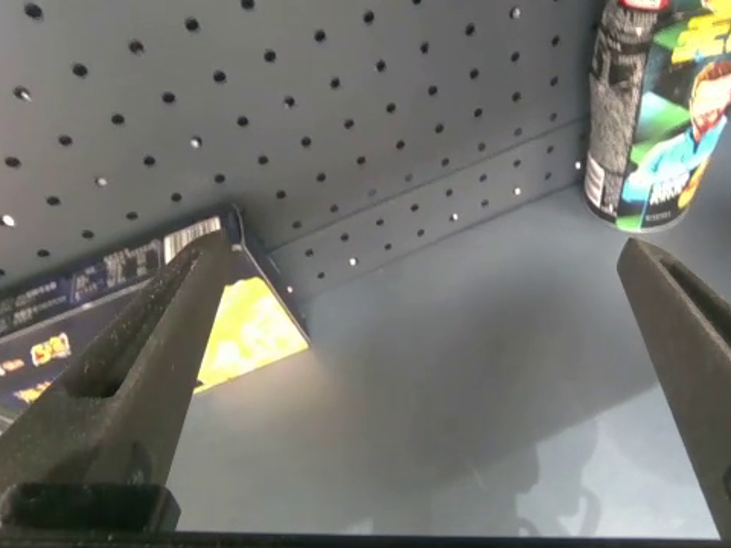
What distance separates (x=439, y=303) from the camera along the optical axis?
326 mm

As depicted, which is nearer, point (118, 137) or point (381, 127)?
point (118, 137)

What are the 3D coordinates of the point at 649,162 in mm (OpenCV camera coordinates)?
(158, -62, 275)

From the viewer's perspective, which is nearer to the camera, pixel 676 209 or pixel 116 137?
pixel 116 137

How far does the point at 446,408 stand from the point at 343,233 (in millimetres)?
124

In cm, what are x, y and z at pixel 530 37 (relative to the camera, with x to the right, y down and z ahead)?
(8.7, -12.5, 26.3)

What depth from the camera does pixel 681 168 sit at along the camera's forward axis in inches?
10.92

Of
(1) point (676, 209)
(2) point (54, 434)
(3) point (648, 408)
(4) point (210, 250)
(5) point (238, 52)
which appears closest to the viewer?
(2) point (54, 434)

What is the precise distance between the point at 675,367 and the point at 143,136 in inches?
9.07

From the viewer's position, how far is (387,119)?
27.2cm

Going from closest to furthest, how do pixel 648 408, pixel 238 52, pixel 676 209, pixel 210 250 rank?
pixel 210 250
pixel 238 52
pixel 648 408
pixel 676 209

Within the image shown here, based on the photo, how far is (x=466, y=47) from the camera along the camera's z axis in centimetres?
25.7

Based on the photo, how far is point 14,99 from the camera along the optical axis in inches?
8.18

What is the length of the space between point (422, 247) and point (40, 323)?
0.747ft

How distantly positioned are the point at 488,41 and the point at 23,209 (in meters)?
0.242

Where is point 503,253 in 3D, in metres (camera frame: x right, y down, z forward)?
(0.093, -0.014, 0.337)

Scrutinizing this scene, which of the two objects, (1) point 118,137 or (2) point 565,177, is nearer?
(1) point 118,137

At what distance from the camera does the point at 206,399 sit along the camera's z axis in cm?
32.3

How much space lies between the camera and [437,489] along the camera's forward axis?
261mm

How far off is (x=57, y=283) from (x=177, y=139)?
10.0cm

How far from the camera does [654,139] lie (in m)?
0.263

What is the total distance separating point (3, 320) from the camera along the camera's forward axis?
25.5 centimetres

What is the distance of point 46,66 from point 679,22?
267mm
